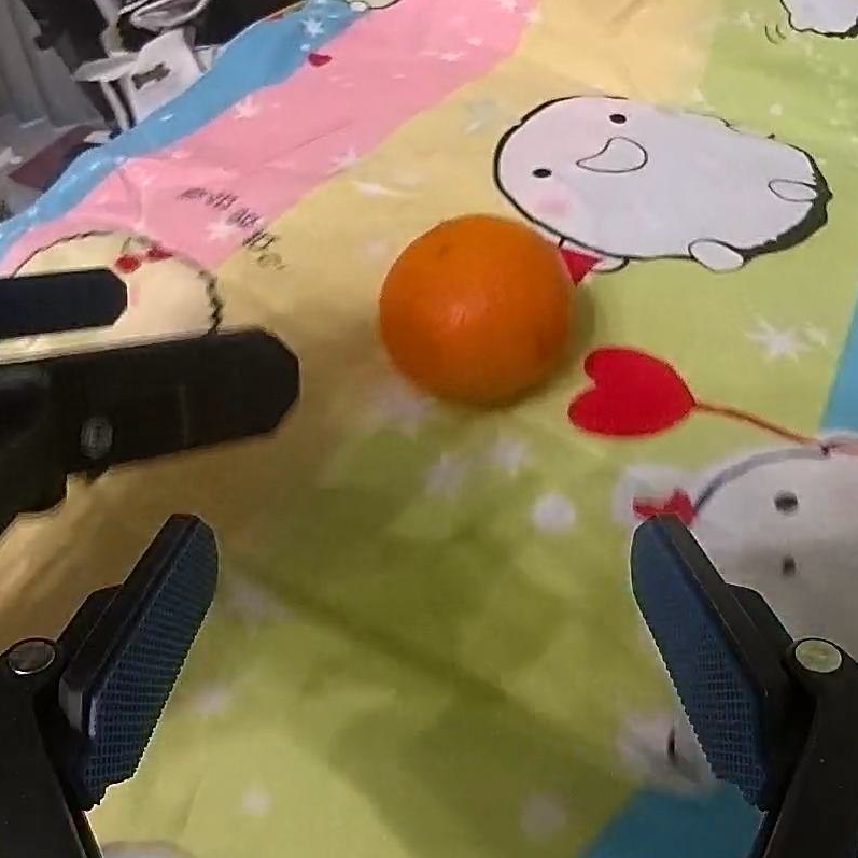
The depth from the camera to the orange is eight inches.
